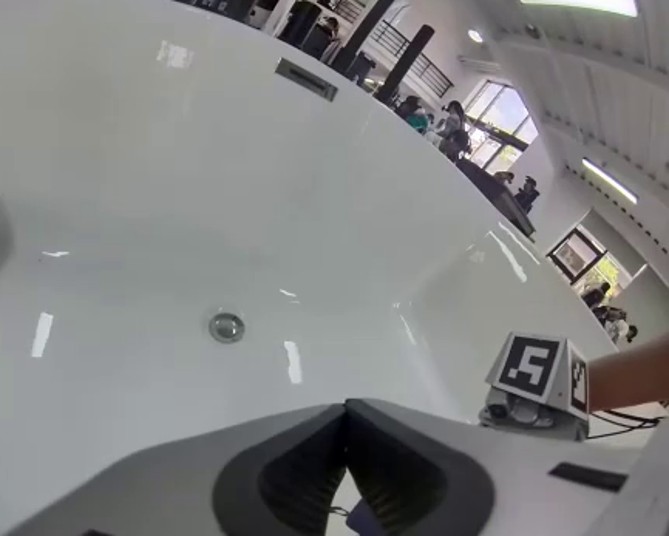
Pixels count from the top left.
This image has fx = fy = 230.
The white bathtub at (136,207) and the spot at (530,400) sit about 60.8 cm from each other.
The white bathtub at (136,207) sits 34.3 cm from the camera.
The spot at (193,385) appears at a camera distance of 33.8 cm.
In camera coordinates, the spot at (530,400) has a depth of 15.2 cm.
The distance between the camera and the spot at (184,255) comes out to 42.5 cm.
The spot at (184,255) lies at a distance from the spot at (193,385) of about 25.2 cm.
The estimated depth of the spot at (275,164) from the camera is 37.7 cm.
